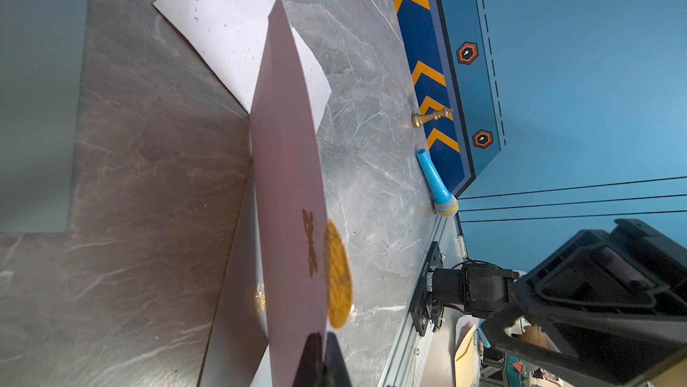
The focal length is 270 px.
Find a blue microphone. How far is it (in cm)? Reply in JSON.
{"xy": [436, 183], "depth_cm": 59.8}
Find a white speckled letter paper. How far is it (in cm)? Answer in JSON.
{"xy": [222, 20], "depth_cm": 22.7}
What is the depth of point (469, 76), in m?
0.63
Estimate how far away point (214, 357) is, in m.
0.19
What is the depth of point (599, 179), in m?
0.59
